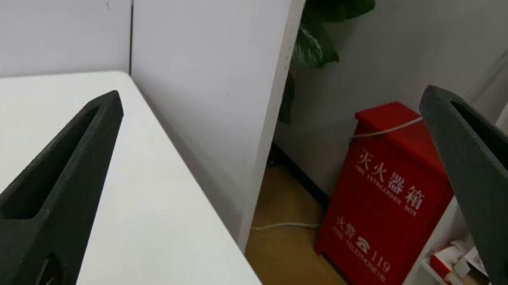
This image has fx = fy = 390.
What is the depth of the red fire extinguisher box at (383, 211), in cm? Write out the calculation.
Actual span ~ 30.8 cm
Edge pixels: (336, 184), (428, 238)
Apparent span = sqrt((428 - 336)**2 + (238 - 184)**2) = 107 px
Distance = focal length * actual span / apparent span = 390 * 30.8 / 107 = 112.3 cm
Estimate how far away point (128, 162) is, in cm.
58.2
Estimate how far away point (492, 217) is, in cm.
8.9
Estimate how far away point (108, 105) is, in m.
0.113
